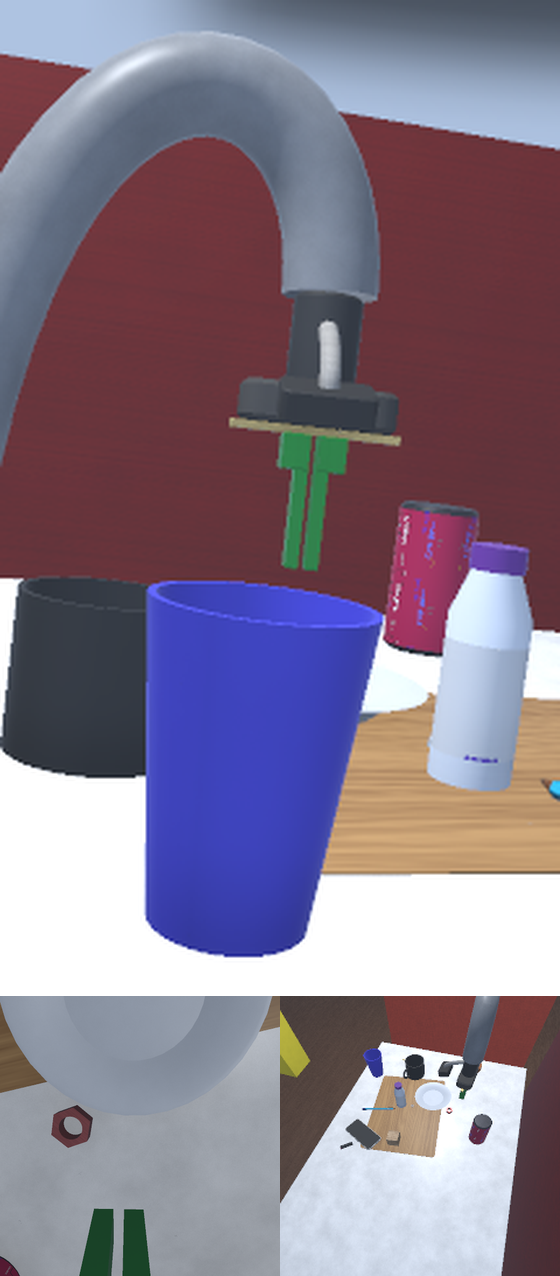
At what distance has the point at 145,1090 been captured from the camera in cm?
16.1

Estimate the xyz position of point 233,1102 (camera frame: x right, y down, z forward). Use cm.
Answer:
(6.8, -2.4, 18.0)

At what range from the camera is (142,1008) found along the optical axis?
15.6cm

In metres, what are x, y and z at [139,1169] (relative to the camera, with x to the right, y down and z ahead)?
(-0.001, 0.026, 0.190)

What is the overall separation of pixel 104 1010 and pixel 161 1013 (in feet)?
0.122

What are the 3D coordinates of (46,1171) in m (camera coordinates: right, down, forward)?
(-0.075, 0.029, 0.188)

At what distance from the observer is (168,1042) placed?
0.531ft

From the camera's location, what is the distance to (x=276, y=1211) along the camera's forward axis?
0.205 metres

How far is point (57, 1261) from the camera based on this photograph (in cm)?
21.0

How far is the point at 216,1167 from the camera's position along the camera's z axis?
19.2 centimetres

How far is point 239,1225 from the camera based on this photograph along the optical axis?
0.207 metres

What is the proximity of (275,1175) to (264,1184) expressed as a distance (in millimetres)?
10

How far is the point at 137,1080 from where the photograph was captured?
0.161 m

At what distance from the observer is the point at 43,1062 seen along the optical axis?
0.491 ft

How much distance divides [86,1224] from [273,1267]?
170mm

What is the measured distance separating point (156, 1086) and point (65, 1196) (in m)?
0.115
